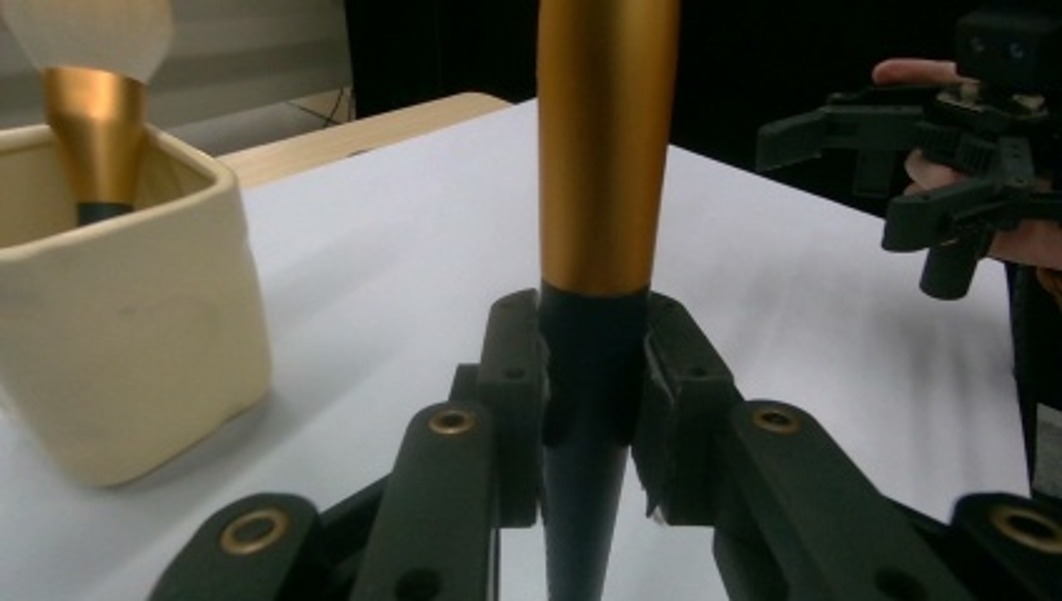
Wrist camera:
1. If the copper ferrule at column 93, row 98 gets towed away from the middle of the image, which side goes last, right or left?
right
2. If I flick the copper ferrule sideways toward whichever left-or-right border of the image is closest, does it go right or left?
left
